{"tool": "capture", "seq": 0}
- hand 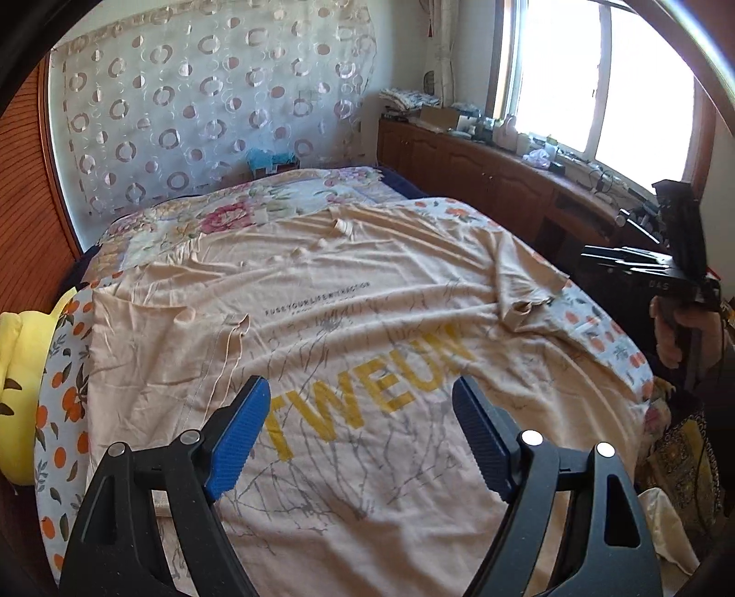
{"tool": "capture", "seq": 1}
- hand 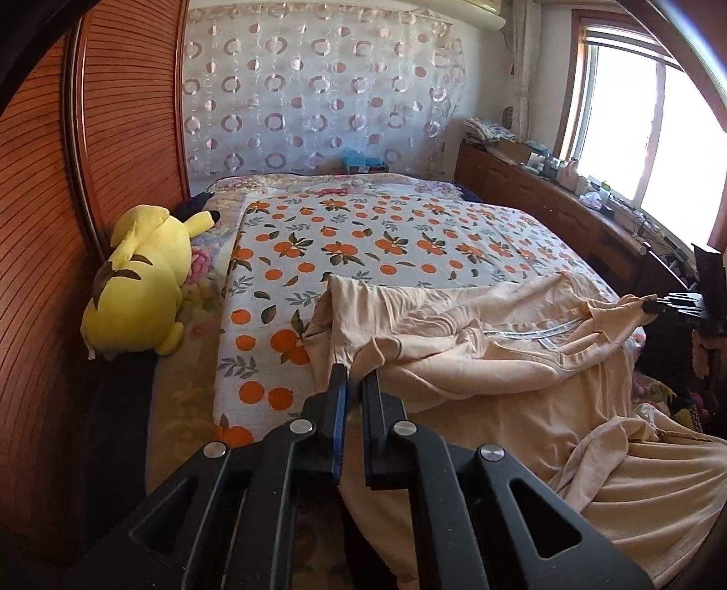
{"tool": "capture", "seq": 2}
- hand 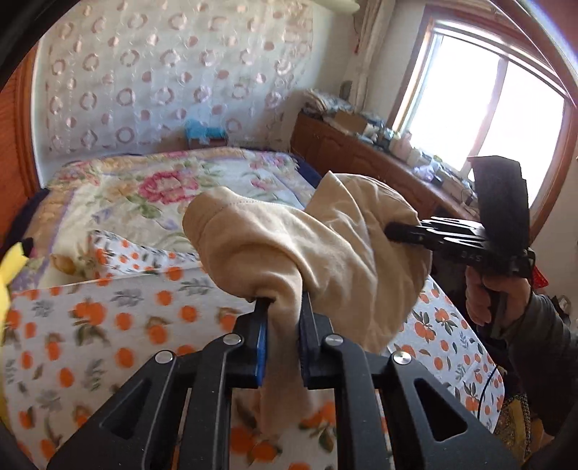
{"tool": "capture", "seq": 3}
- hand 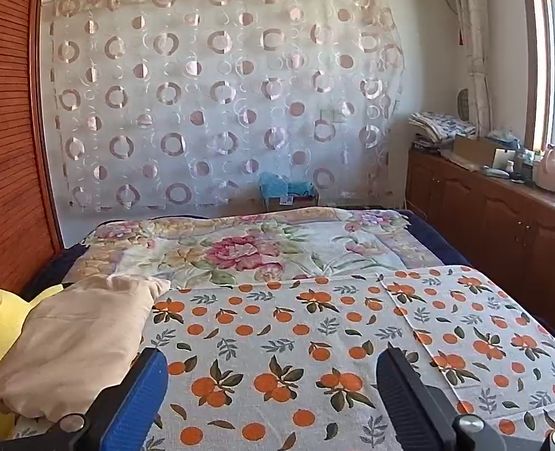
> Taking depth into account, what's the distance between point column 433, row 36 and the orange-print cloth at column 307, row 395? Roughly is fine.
About 259 cm
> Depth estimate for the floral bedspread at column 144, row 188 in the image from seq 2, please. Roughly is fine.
About 76 cm
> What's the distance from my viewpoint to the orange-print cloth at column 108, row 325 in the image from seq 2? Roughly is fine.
About 16 cm
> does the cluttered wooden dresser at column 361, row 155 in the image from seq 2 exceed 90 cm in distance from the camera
Yes
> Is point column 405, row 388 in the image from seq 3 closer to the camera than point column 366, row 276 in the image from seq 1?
Yes
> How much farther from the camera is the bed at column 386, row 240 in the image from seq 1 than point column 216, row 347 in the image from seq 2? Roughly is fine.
32 cm
